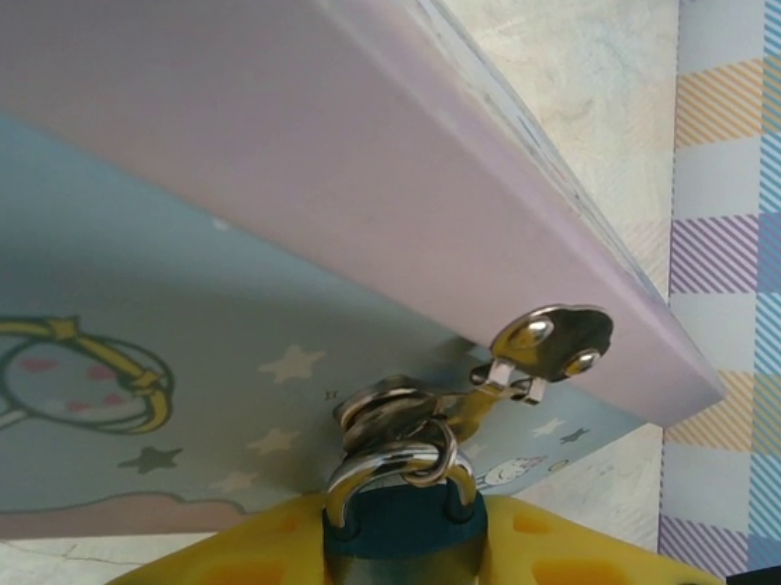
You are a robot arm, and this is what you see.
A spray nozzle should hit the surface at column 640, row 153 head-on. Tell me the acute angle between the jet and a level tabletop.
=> 90°
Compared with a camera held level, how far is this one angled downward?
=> 41°
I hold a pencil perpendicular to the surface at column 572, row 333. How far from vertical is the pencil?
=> 44°
